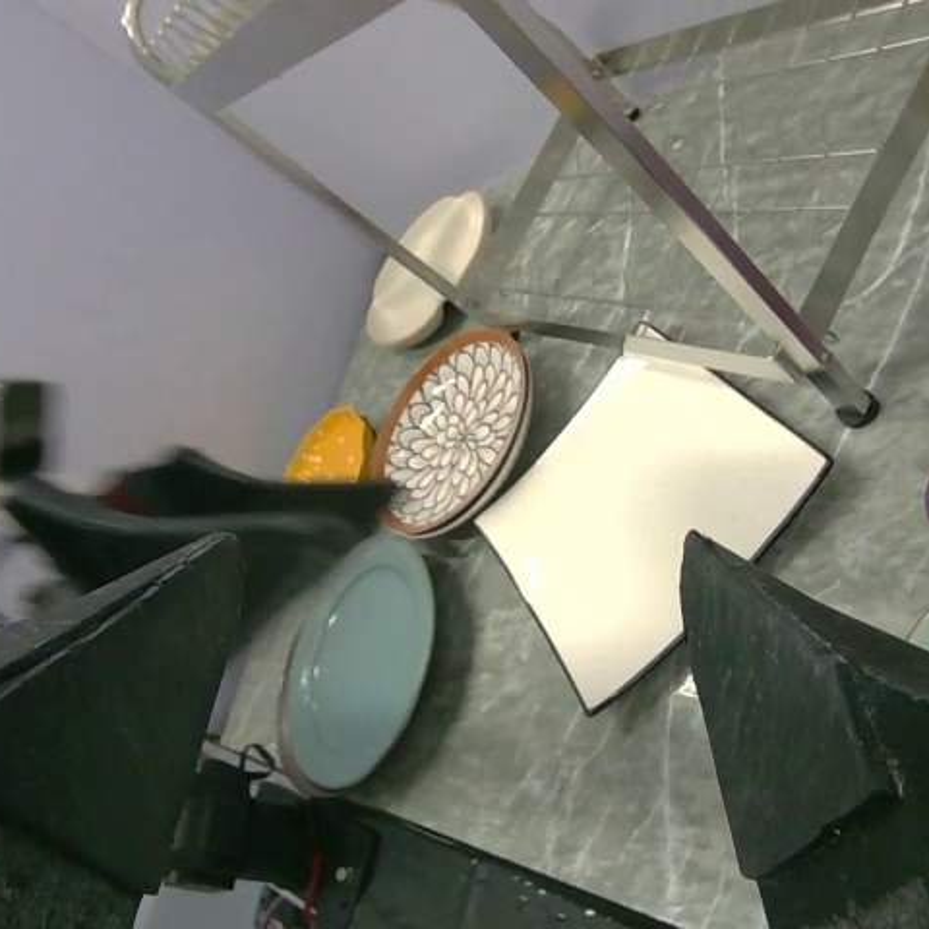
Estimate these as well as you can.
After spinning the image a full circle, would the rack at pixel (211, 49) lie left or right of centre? left
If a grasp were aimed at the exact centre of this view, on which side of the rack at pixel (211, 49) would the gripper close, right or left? right
